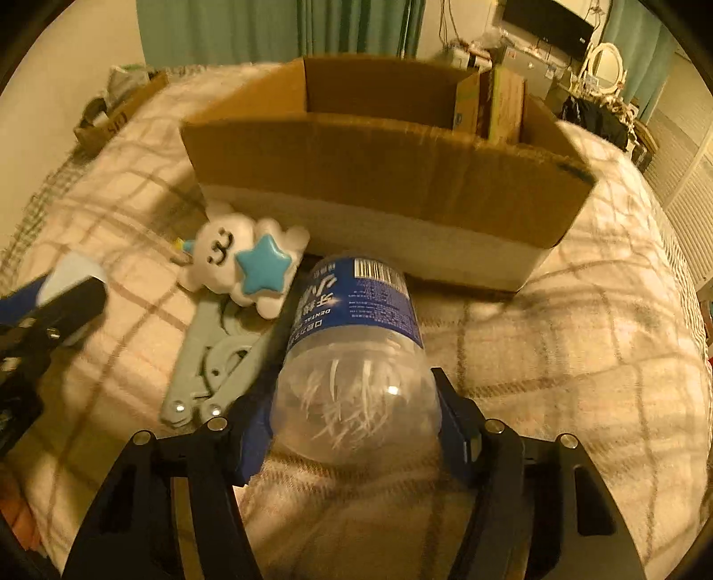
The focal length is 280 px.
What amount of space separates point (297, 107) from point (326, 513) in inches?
12.39

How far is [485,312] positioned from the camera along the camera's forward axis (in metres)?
0.156

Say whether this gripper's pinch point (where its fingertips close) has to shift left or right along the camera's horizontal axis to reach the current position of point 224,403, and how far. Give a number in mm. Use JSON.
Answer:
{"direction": "left", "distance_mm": 59}

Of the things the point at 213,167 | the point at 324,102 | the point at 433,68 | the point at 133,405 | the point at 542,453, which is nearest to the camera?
the point at 542,453

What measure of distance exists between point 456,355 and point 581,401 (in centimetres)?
6.8

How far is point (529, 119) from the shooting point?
0.145 meters

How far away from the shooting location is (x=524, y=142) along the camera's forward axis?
0.491 ft

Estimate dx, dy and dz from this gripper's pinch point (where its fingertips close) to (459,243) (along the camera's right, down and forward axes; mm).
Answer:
(51, -64, 1)

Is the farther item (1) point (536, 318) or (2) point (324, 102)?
(2) point (324, 102)

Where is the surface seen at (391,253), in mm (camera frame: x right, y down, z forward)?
(19, -25, 147)

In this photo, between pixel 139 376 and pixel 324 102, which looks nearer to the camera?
pixel 139 376

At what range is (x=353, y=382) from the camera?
8.2 centimetres

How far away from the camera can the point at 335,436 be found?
3.22 inches

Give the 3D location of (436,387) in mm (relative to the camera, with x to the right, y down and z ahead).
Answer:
(30, 32, 95)

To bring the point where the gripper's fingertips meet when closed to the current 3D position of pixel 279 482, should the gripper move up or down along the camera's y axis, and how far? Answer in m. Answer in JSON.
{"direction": "down", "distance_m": 0.046}

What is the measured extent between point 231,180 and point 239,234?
33mm

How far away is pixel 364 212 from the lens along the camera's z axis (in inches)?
5.01

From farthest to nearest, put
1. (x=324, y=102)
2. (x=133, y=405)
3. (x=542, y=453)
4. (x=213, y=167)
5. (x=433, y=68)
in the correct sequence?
(x=324, y=102)
(x=433, y=68)
(x=213, y=167)
(x=133, y=405)
(x=542, y=453)

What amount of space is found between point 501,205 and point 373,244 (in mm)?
69

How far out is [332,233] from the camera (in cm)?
14.4

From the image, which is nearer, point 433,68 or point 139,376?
point 139,376

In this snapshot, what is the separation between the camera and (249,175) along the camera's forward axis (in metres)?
0.123

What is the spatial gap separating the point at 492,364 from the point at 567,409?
45 mm

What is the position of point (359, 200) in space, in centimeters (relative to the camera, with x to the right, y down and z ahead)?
(0.2, -4.6, 12.2)

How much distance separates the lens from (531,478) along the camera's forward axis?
59 millimetres

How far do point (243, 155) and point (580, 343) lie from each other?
0.191 meters

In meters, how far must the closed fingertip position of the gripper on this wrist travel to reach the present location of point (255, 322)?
0.061
